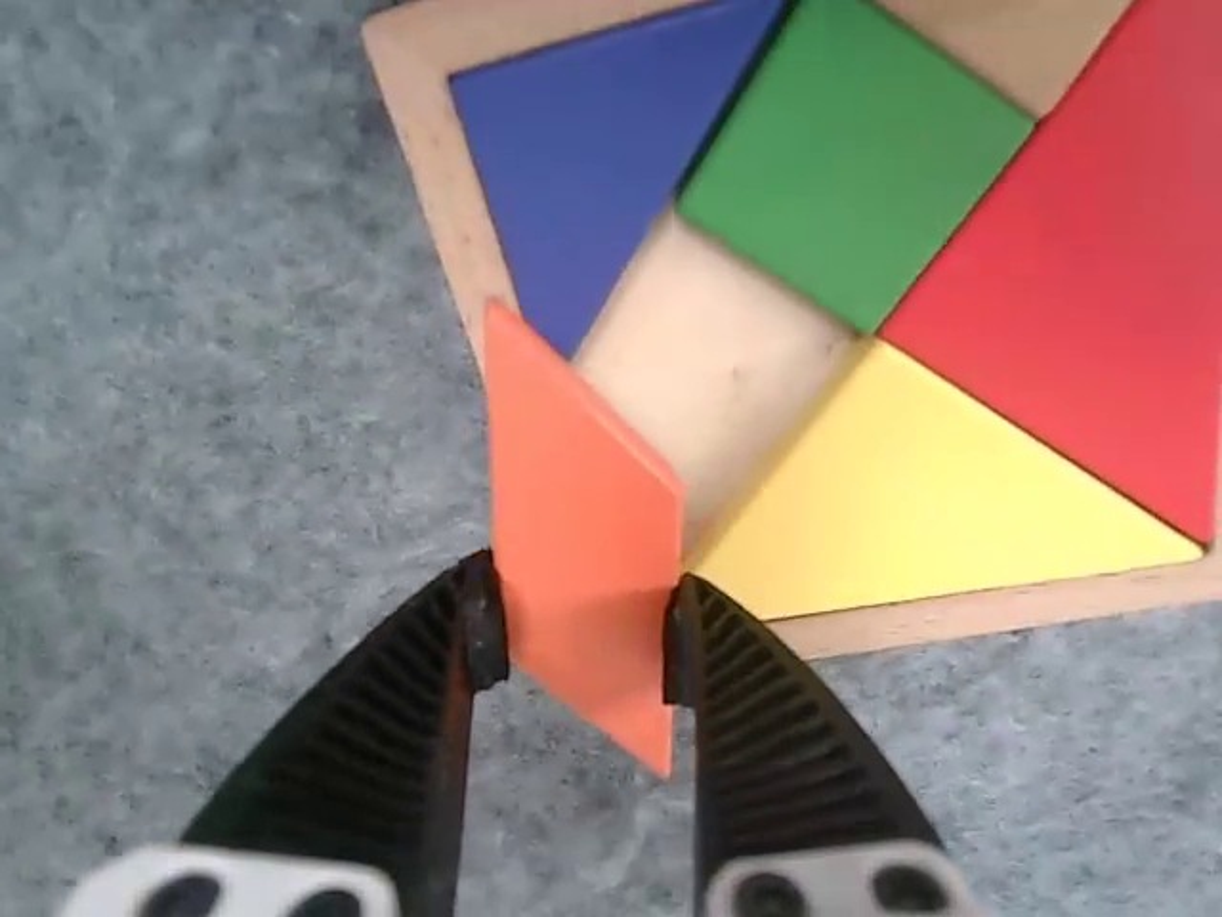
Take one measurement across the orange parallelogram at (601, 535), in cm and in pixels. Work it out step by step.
Physical size: about 2.9 cm
Opposite edges: (491, 540), (682, 532)
Size in pixels = sqrt((682 - 491)^2 + (540 - 532)^2) = 191 px
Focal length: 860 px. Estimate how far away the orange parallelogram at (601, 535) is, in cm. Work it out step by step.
Distance from the camera = focal length * physical size / size in pixels = 860 * 2.9 / 191 = 13.1 cm
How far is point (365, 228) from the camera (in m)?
0.143
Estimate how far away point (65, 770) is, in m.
0.204
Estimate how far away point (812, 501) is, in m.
0.158
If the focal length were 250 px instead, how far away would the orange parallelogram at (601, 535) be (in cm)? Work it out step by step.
Distance from the camera = focal length * physical size / size in pixels = 250 * 2.9 / 191 = 3.8 cm
